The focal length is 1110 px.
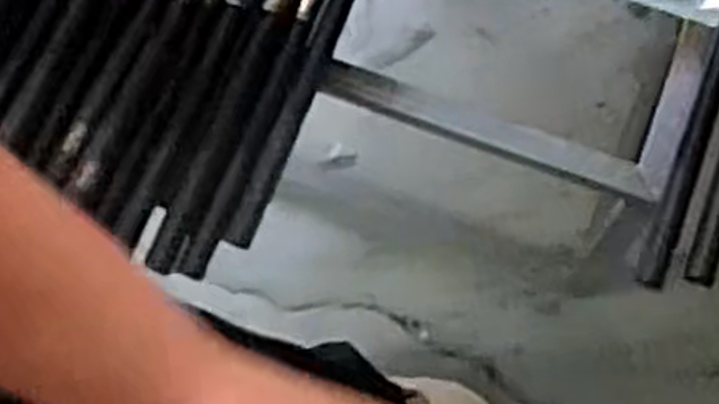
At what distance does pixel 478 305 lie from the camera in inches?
47.78

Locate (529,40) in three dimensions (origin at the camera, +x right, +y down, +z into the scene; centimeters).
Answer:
(20.0, -19.0, 128.5)

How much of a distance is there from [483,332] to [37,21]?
628mm

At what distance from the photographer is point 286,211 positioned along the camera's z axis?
49.45 inches

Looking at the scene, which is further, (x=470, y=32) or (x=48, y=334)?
(x=470, y=32)

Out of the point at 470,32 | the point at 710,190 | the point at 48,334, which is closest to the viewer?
the point at 48,334

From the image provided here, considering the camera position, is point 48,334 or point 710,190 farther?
point 710,190

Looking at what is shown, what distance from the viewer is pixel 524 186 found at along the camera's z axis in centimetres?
125.2

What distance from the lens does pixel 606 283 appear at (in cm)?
118.1

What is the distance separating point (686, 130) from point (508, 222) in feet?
1.573

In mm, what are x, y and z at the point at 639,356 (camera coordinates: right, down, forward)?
(302, 165, 1200)

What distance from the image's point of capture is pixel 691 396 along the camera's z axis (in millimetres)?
1187

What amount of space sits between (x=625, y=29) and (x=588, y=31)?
1.68 inches

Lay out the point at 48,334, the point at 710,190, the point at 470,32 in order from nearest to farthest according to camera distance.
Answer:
the point at 48,334, the point at 710,190, the point at 470,32

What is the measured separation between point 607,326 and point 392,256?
246 mm

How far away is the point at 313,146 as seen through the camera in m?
1.275

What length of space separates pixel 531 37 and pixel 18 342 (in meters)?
1.008

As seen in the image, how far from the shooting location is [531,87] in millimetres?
1282

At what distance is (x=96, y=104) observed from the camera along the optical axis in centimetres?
76.4

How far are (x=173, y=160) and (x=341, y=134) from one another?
517 millimetres

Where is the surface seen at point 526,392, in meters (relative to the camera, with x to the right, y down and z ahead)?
(0.179, 0.202, 1.203)

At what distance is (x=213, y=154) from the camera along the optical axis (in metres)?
0.772
